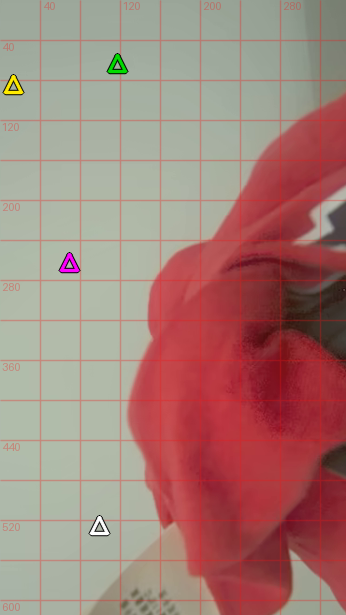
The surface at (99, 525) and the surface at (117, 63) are 57.5 centimeters apart.
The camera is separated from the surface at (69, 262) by 58.1 centimeters.
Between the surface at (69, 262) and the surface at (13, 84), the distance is 19.8 centimeters.
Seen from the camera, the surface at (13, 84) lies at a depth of 56.5 centimeters.
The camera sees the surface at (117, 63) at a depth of 60.1 centimeters.
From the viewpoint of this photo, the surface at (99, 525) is 58.5 centimeters away.
